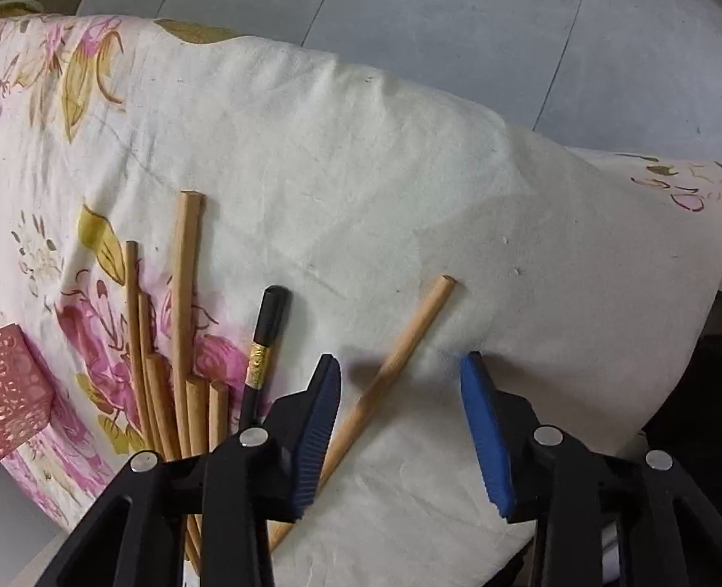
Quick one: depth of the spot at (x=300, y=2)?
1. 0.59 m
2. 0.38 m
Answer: 2. 0.38 m
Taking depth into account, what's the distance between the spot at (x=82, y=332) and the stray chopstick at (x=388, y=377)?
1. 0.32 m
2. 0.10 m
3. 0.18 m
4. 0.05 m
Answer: 3. 0.18 m
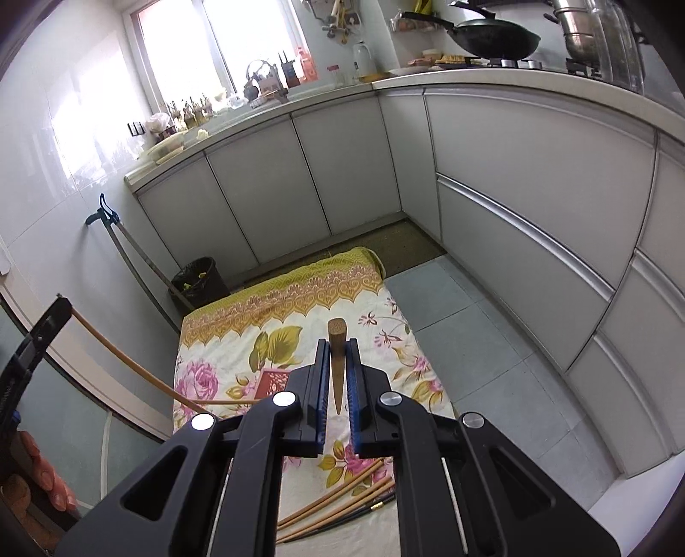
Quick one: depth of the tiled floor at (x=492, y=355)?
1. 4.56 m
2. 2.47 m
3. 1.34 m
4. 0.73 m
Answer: 4. 0.73 m
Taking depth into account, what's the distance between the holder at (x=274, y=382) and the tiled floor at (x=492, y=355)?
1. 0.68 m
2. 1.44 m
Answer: 1. 0.68 m
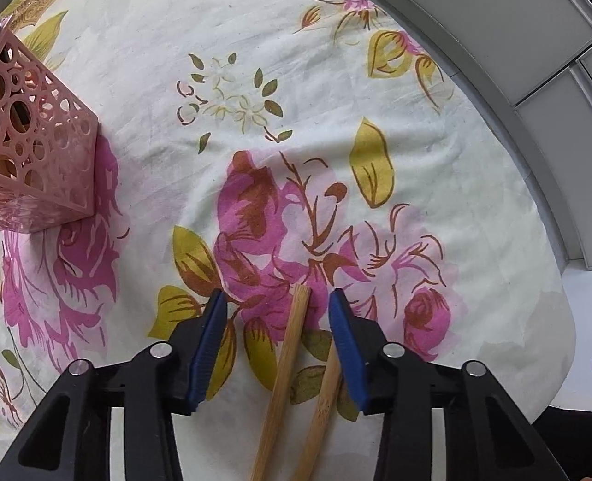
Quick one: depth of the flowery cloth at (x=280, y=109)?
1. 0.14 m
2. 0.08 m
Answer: 1. 0.14 m
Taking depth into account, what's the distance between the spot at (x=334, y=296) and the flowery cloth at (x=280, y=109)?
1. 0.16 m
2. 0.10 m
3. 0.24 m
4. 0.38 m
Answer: 2. 0.10 m
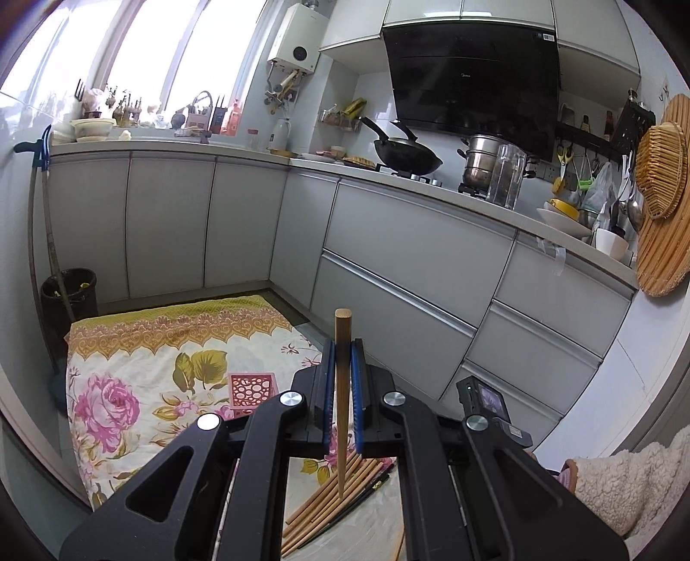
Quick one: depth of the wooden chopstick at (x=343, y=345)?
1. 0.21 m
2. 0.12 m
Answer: 2. 0.12 m
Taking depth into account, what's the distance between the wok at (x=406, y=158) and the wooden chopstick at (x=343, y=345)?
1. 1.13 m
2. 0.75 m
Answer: 1. 1.13 m
